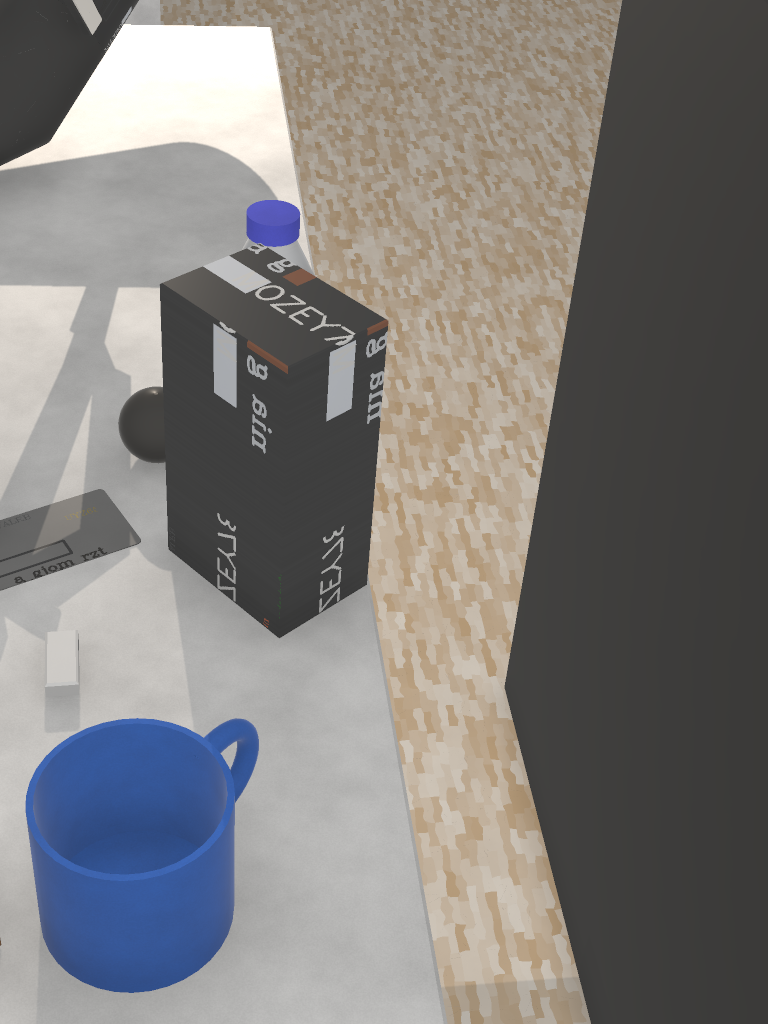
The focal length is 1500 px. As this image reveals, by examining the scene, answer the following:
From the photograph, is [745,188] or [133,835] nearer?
[133,835]

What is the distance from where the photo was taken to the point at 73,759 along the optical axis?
0.630 metres

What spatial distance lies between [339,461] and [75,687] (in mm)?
172

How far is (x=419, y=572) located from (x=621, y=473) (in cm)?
76.9

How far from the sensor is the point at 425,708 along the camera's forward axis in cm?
202.3

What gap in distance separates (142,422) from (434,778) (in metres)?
1.158

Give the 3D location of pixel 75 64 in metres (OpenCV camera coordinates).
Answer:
(-0.230, -0.334, 1.115)

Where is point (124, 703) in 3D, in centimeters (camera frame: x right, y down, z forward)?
(-12.9, 9.5, 74.3)

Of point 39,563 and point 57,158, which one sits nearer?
point 39,563

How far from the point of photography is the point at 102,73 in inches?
51.42

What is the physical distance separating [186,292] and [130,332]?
290 millimetres

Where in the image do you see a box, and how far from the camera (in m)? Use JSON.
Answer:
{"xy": [271, 433], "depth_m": 0.707}

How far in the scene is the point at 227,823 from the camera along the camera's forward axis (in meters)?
0.596

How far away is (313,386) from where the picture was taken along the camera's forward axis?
2.282 feet

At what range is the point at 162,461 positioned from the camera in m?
0.879

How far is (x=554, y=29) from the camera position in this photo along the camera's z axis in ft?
12.787

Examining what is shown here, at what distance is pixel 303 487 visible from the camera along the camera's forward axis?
0.731m

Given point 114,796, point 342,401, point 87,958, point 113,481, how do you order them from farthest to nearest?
1. point 113,481
2. point 342,401
3. point 114,796
4. point 87,958
